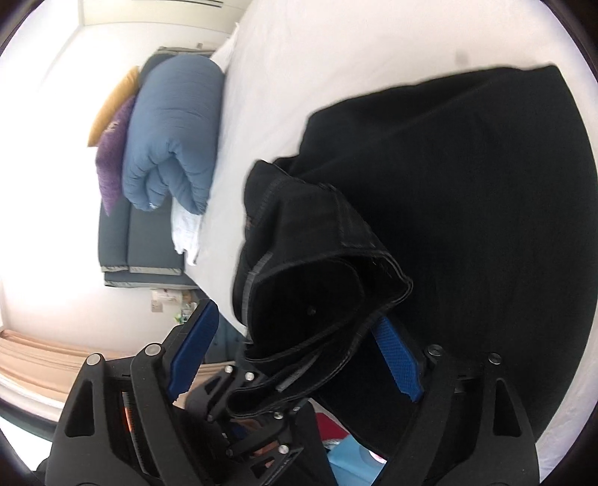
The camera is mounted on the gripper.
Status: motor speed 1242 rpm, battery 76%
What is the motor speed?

1242 rpm

Estimate depth: the point at (103, 330). Use cm.

Roughly 152.1cm from the viewpoint.

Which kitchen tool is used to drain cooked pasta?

A colander

What is the distance between the rolled blue duvet at (175, 135) and the point at (126, 255), measured point to point (cm)?

My estimate is 118.4cm.

If you stretched a string from the point at (187, 294) straight to the point at (143, 336), how long would it be (cm)?

Around 69.3cm, point to point.

Depth to the rolled blue duvet at (175, 135), please. Use cm.

About 64.8cm.

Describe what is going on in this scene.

A gripper with blue pads is holding part of a dark garment over a white surface. The rest of the dark cloth is spread out on the surface. In the background there is a grey sofa with bedding and cushions piled on it.

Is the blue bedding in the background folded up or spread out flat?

Folded up

